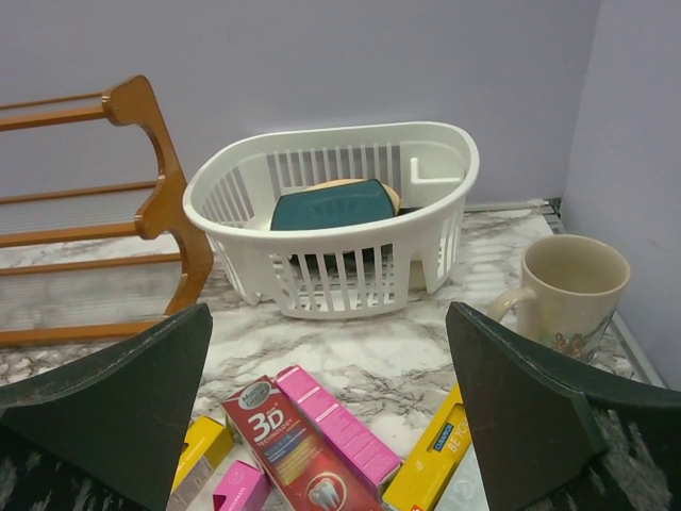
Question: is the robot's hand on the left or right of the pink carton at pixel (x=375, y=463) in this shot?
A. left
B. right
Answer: A.

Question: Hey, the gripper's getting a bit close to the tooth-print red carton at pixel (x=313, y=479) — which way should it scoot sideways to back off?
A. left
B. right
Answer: B.

